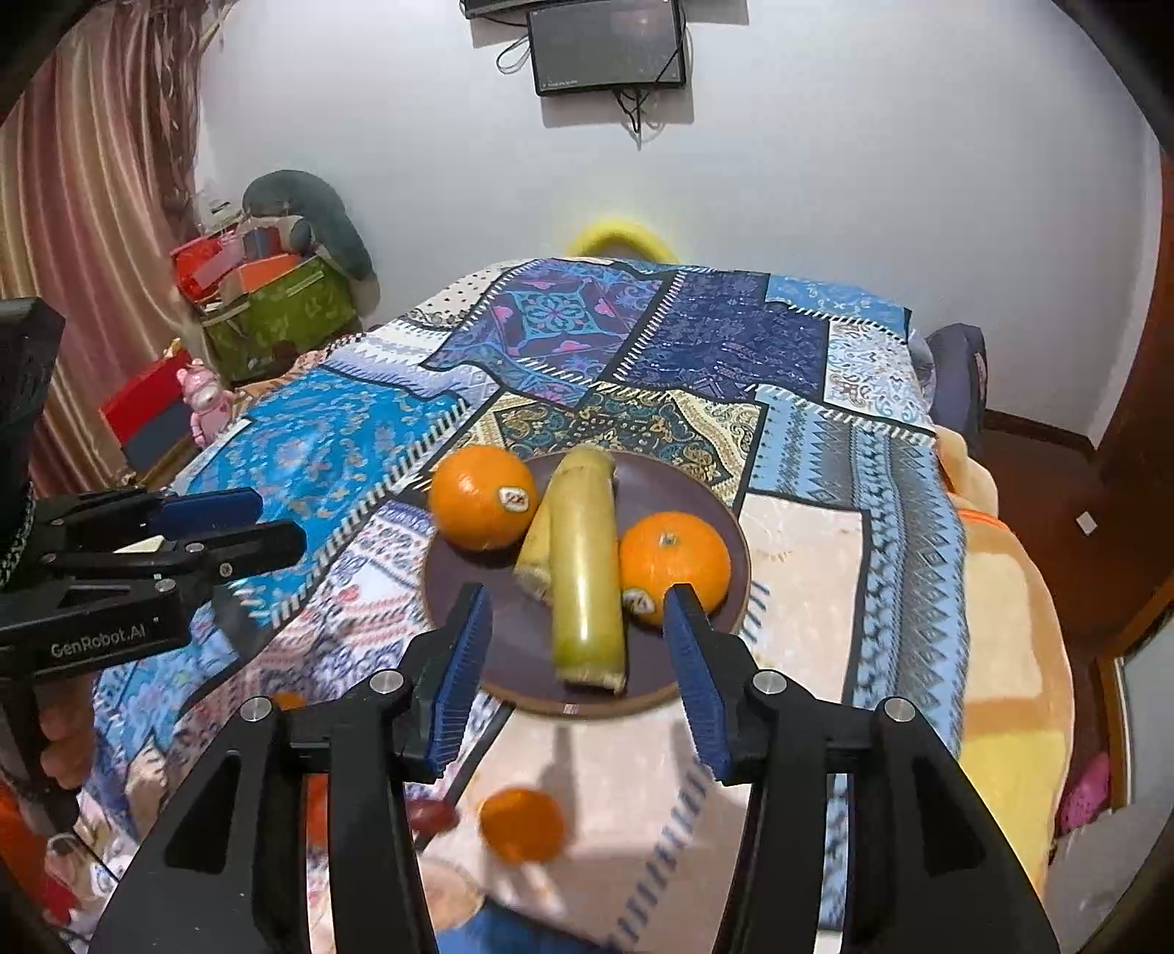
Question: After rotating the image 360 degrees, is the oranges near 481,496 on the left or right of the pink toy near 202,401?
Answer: right

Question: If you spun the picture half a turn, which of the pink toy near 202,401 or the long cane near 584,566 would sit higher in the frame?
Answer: the long cane

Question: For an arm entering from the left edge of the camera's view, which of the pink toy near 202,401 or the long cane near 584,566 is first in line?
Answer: the pink toy

